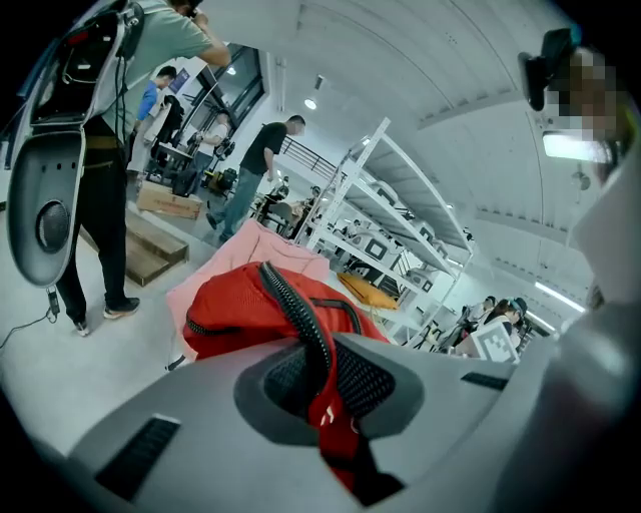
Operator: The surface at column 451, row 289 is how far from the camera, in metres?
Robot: The surface at column 451, row 289 sits about 1.57 m away.
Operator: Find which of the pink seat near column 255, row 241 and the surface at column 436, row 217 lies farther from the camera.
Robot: The surface at column 436, row 217, it's more distant.
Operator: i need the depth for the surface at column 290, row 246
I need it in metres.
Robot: Maybe 0.95 m.
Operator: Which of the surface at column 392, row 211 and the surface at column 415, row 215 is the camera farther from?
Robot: Looks like the surface at column 415, row 215.
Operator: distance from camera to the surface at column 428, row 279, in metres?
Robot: Maybe 1.70 m.
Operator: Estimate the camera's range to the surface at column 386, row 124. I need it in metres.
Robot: I'd say 0.82 m.
